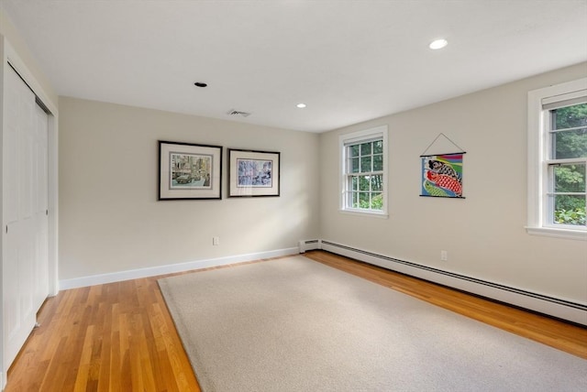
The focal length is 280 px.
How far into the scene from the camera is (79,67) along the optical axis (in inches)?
106

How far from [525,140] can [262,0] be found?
2890mm

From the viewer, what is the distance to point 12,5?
1.81 m

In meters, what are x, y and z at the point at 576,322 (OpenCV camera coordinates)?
(2.57, 1.15, 2.58)

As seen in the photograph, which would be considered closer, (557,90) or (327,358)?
(327,358)

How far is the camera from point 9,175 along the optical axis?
1.95m

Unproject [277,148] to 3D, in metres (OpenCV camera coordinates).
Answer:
(-0.29, -0.87, 5.21)

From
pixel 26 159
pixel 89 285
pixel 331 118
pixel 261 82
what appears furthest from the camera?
pixel 331 118

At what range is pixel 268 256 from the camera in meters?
5.11

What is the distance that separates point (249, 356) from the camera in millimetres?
2107

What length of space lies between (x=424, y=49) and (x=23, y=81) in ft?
10.6

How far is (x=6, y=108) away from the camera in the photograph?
1.86 m

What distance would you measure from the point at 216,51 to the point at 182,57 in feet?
1.10

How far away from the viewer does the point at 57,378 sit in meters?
1.87

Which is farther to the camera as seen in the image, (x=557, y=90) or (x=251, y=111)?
(x=251, y=111)

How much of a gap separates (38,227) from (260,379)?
8.74 ft

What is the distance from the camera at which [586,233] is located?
255 centimetres

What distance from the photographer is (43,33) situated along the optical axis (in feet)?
6.95

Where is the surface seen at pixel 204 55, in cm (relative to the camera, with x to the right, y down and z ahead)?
(-77, -122, 246)

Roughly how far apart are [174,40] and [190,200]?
255cm

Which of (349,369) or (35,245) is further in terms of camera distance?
(35,245)

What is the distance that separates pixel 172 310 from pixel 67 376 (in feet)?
3.38

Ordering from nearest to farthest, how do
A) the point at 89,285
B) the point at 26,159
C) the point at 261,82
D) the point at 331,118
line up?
1. the point at 26,159
2. the point at 261,82
3. the point at 89,285
4. the point at 331,118
